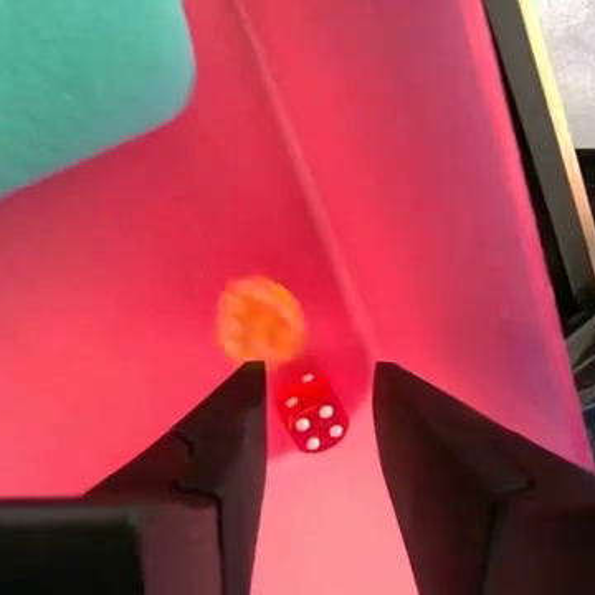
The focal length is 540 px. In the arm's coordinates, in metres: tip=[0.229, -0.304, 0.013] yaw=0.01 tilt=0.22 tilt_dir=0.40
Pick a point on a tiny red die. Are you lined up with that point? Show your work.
Tiny red die: pixel (311, 412)
Where the gripper would land: (309, 359)
Error right in the image ≈ 0.000 m
Error up in the image ≈ -0.011 m
Image right, in the arm's axes = (cos(yaw), sin(yaw)) = (cos(0.01), sin(0.01)) = (1.000, 0.010)
Image up, in the arm's axes = (-sin(yaw), cos(yaw)) = (-0.010, 1.000)
Move = error right × image right + error up × image up = 0.000 × (1.000, 0.010) + (-0.011) × (-0.010, 1.000) = (0.000, -0.011) m
New position = tip + move = (0.229, -0.304) + (0.000, -0.011) = (0.229, -0.315) m
Distance to move = √(0.000² + (-0.011)²) = 0.011 m
Lined up (within 0.02 m)? 0.011 < 0.02, so yes
